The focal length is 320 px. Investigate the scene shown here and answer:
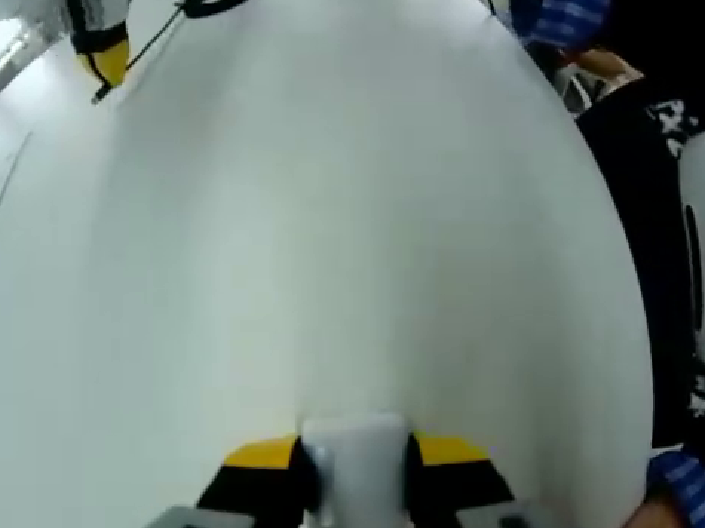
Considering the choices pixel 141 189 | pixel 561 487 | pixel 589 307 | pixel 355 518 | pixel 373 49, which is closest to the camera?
pixel 355 518

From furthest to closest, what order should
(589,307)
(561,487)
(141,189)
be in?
(141,189) → (589,307) → (561,487)

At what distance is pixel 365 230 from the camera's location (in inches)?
5.79

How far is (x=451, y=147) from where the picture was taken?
165 millimetres

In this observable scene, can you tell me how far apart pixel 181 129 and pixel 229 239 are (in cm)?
10.0

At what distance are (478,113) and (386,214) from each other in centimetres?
10.3

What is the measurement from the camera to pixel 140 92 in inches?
7.74

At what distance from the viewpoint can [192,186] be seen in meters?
0.158

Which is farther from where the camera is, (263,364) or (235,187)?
(235,187)

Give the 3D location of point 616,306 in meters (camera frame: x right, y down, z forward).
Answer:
(0.156, 0.020, 0.134)

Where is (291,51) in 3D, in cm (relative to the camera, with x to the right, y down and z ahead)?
(-4.6, -16.8, 20.0)

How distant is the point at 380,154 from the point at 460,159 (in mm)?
45

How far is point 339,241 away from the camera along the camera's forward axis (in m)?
0.145

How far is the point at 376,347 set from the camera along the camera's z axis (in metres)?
0.129

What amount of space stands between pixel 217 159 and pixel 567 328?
0.213 meters

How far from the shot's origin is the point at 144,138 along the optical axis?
17.5 centimetres

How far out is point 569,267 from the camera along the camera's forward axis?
142mm

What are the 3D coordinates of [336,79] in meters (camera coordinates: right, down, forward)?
(-0.010, -0.126, 0.185)

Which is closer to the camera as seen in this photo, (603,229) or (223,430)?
(223,430)

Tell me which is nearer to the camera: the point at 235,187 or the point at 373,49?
the point at 235,187

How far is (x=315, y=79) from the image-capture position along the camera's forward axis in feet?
0.610

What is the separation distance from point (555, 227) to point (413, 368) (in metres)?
0.113

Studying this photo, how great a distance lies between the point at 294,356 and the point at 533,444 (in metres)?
0.122
